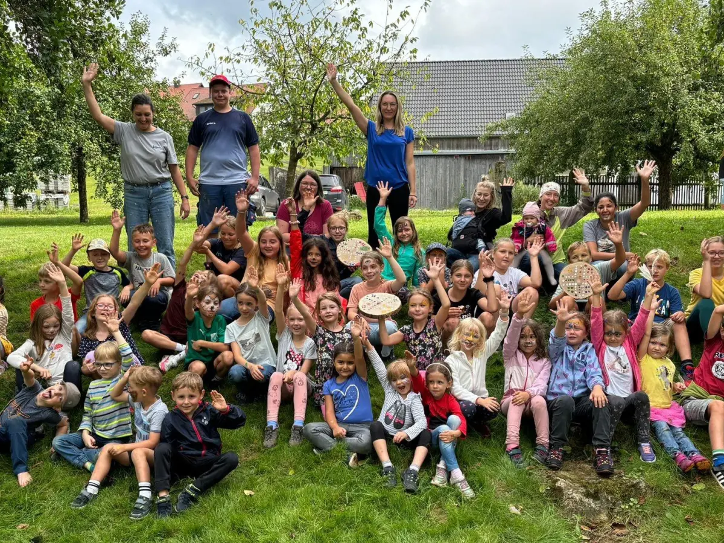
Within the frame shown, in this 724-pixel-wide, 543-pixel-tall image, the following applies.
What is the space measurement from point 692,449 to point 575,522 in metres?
1.26

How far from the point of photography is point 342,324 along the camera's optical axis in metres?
6.00

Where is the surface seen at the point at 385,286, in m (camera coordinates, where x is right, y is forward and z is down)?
(0.24, 6.63, 0.15)

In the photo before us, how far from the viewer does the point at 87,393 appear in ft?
18.9

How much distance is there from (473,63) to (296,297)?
28.9 m

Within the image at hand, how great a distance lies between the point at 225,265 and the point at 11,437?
8.67 feet

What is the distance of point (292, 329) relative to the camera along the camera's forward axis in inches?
233

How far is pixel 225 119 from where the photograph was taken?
7.39 m

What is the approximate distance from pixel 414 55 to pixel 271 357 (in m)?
9.21

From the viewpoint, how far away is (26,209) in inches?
1129

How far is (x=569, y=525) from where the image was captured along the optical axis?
4.48 metres

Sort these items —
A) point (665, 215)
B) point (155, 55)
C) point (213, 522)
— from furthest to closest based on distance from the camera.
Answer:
point (155, 55) > point (665, 215) > point (213, 522)

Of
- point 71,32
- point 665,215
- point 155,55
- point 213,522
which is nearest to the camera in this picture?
point 213,522

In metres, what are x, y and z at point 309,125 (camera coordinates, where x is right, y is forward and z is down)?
(-1.01, 12.79, -2.81)

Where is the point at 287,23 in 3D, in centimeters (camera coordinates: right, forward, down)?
(-143, 1281, -478)

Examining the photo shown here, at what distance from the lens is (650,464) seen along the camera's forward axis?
506cm

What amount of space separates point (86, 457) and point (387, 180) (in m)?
4.29

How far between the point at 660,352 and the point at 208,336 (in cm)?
397

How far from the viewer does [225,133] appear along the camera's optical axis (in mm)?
7368

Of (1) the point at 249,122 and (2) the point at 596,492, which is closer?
(2) the point at 596,492

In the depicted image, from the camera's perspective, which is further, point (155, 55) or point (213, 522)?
point (155, 55)

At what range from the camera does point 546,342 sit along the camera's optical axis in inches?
236

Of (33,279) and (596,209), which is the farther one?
(33,279)
